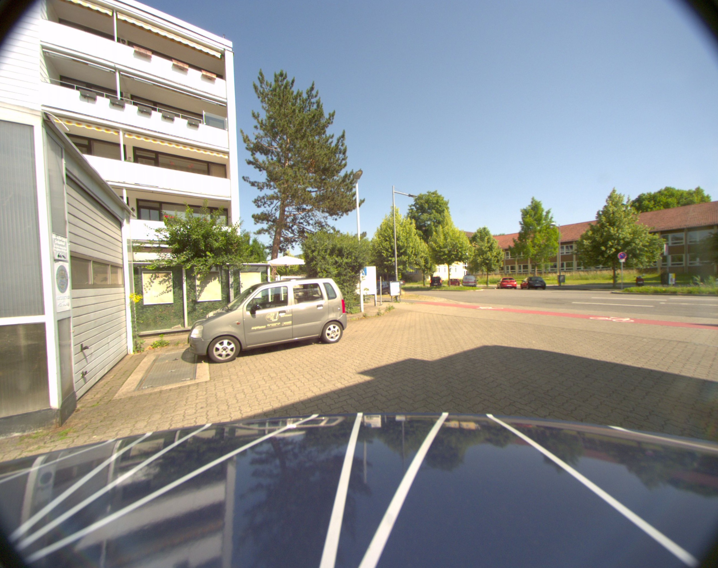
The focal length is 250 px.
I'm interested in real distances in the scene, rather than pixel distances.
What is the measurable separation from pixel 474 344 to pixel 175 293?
807cm

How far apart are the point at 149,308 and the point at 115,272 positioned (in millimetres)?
1115

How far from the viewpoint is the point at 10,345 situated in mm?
2537

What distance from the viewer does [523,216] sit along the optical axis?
44457mm

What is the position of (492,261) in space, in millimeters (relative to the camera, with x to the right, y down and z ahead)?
(16573, -3217, 31691)

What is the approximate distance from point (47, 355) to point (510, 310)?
53.5 ft

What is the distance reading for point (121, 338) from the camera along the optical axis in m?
5.56

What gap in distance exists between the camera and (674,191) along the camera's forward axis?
6641 centimetres

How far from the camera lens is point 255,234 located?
1411 cm

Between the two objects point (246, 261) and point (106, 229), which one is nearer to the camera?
point (106, 229)

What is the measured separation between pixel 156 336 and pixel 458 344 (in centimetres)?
792

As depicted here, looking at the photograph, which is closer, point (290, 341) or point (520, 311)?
point (290, 341)

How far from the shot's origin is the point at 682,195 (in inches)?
2539

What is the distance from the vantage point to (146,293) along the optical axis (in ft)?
21.5

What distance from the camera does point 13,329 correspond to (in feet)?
8.37

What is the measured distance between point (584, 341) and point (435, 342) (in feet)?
11.5

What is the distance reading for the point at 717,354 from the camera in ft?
16.3

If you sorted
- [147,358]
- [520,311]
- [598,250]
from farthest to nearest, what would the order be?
[598,250] > [520,311] > [147,358]

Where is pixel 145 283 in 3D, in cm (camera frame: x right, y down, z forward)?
(-558, -9, 655)

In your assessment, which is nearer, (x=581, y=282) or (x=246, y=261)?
(x=246, y=261)

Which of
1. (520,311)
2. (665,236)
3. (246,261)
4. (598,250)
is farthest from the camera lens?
(665,236)

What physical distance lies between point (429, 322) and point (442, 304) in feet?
27.3

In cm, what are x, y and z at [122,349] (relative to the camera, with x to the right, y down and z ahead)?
(-526, 138, 557)
